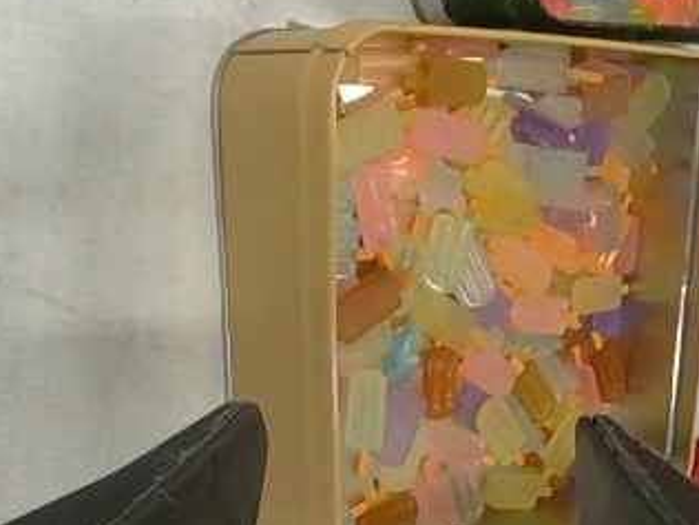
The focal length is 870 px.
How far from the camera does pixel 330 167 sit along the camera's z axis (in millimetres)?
215

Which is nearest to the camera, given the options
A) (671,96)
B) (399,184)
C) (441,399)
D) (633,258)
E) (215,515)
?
(215,515)

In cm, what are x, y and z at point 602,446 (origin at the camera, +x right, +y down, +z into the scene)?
(3.7, 2.7, 12.2)

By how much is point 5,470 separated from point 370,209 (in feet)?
0.424

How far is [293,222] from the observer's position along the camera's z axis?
23.1 cm

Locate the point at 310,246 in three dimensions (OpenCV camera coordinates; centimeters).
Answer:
(-0.9, -0.4, 22.5)

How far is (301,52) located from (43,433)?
124 millimetres

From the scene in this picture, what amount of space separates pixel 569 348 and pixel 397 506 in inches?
3.93

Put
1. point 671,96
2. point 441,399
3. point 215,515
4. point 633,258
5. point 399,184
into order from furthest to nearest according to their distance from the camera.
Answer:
point 633,258, point 671,96, point 441,399, point 399,184, point 215,515

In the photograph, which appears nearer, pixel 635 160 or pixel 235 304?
pixel 235 304

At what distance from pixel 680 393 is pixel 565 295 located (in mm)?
67

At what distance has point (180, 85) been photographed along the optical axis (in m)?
0.253

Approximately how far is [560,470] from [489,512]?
0.038 metres

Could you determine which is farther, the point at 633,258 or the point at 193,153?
the point at 633,258

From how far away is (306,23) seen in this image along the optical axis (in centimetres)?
27.3

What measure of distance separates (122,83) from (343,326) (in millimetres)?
95

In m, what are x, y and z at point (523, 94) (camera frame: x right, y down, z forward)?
(0.062, -0.059, 0.309)

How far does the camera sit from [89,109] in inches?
9.43

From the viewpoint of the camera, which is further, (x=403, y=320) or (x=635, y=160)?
(x=635, y=160)

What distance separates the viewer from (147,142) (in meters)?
0.250

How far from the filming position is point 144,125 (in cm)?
24.9

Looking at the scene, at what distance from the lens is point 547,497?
0.355 metres

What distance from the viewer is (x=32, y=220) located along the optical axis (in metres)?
0.235
